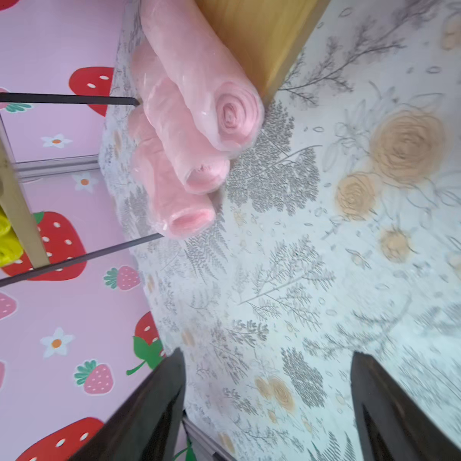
1. For pointing straight at the pale pink roll at pixel x=199, y=162, is the needed shift up or down in the camera frame?
up
2. Does the pale pink roll at pixel x=199, y=162 lie on the left-hand or right-hand side of the gripper?
left
3. From the tips of the fingers, how far forward along the approach axis is the pink trash-bag roll at pixel x=202, y=66?
0.143 m
4. what's the side-to-side gap from the fingers to the pink trash-bag roll at pixel x=202, y=66
left 0.045 m
5. Wrist camera view: which way, up or down, to aim the gripper at the pink trash-bag roll at pixel x=202, y=66?
up
6. Compute the distance along the gripper's forward axis from the finger tips to the pale pink roll at pixel x=199, y=162.
0.160 m
